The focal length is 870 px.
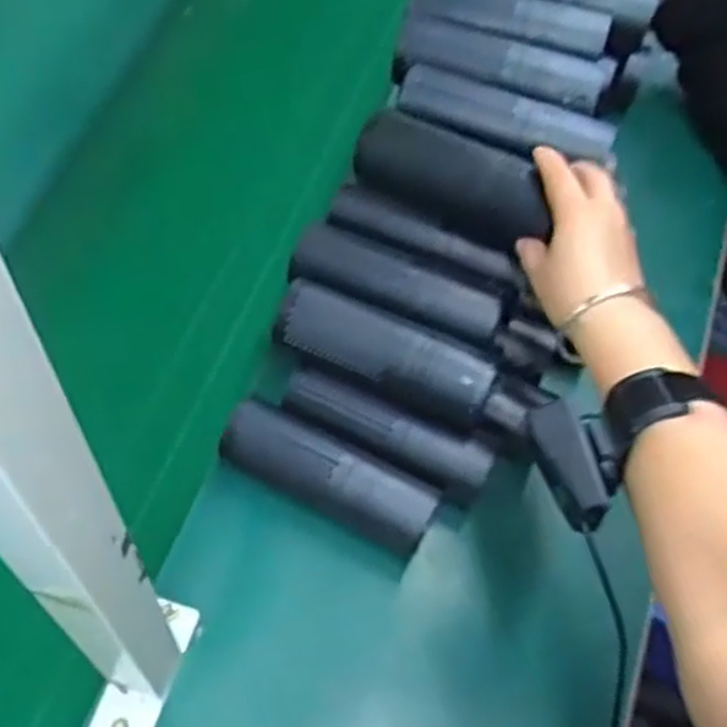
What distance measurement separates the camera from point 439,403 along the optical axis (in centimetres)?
60.6

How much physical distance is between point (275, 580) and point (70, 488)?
0.337 metres

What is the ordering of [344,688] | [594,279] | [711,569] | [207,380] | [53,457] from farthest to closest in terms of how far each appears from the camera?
[207,380], [344,688], [594,279], [711,569], [53,457]

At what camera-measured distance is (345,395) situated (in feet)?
2.105

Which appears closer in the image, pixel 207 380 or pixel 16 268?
pixel 16 268

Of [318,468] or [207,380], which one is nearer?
[318,468]

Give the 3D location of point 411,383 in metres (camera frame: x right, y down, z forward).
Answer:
(0.033, 0.016, 0.610)

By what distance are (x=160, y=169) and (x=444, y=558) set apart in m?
0.396

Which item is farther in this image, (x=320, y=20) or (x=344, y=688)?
(x=320, y=20)

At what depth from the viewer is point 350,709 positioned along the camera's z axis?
0.582 metres

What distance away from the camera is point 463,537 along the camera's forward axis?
0.641m

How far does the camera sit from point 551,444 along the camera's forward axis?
473 mm

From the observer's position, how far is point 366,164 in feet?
2.211

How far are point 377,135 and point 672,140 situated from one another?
0.376 meters

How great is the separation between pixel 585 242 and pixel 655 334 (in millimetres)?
87

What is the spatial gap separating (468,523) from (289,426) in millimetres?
152

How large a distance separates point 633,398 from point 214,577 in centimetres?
32.1

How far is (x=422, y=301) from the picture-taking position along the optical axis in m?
0.642

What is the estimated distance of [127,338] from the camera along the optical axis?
0.693m

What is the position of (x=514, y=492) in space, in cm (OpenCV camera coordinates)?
(11.1, 9.7, 63.9)

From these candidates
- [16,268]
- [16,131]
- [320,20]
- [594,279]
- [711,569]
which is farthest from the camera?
[320,20]

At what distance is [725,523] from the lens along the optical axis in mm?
389

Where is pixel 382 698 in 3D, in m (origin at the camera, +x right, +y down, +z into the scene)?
(0.014, 0.237, 0.589)
